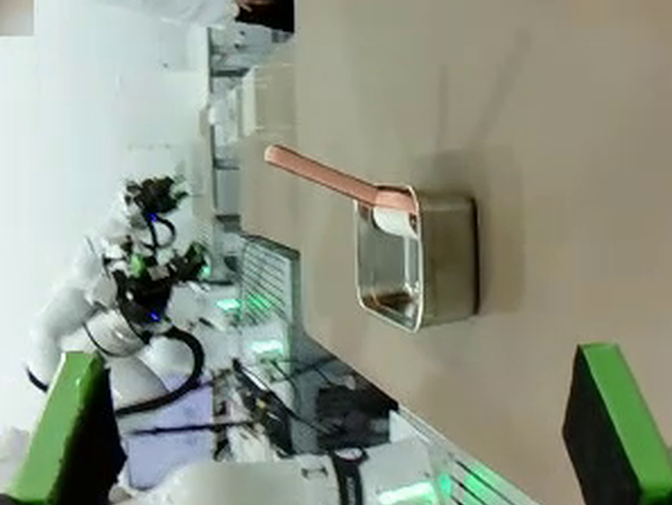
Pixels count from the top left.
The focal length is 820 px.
Operator: I want to know how far point [467, 490] is from the camera. Use centimeters.
Robot: 108.8 cm
Operator: Identify the one closer to the camera: point [605, 39] or point [75, 109].
Robot: point [605, 39]
Operator: depth of point [71, 442]
Use centimeters.
Robot: 11.9 cm
Operator: Depth estimate for point [270, 227], please. Use centimeters.
Robot: 267.0 cm
Operator: Figure out whether point [41, 112] or point [367, 53] is nearer the camera.
Robot: point [367, 53]
